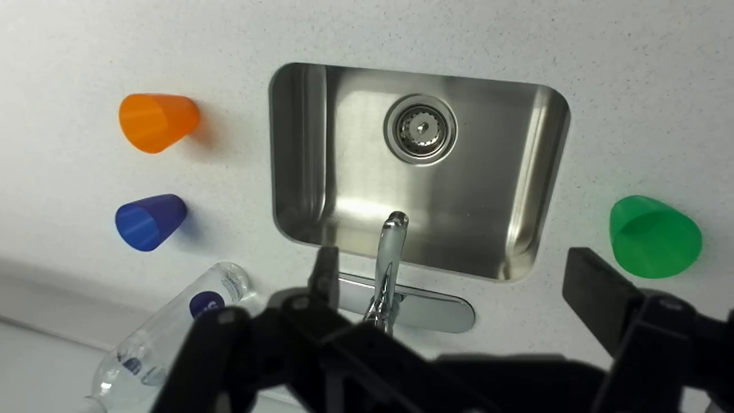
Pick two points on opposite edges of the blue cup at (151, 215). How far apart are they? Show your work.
Physical size ~ 7.4 cm
Edges: (146, 197), (159, 245)
Size in pixels = sqrt((159 - 146)**2 + (245 - 197)**2) = 50 px
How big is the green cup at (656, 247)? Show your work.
Physical size ~ 8.5 cm
Edges: (656, 199), (656, 278)
Size in pixels = 278 - 199 = 79 px
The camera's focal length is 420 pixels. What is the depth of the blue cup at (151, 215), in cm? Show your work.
Depth = focal length * physical size / size in pixels = 420 * 7.4 / 50 = 62.2 cm
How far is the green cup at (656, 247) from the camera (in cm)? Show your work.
Depth = focal length * physical size / size in pixels = 420 * 8.5 / 79 = 45.2 cm
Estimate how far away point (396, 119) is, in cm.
69.3
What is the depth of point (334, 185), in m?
0.757
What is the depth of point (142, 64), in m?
0.604
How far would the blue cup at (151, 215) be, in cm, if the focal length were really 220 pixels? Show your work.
Depth = focal length * physical size / size in pixels = 220 * 7.4 / 50 = 32.6 cm
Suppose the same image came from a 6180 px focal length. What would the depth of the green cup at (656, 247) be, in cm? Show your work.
Depth = focal length * physical size / size in pixels = 6180 * 8.5 / 79 = 664.9 cm
